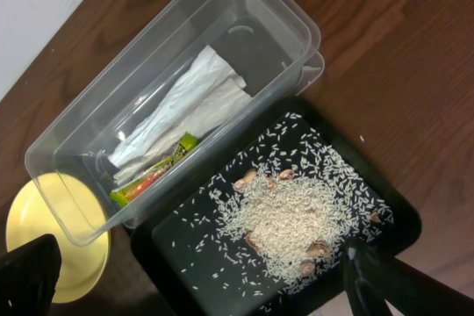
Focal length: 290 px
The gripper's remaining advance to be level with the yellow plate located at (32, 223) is 28.8 cm.
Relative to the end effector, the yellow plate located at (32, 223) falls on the left.
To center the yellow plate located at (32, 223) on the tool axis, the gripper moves 26.0 cm to the left and 20.9 cm down.
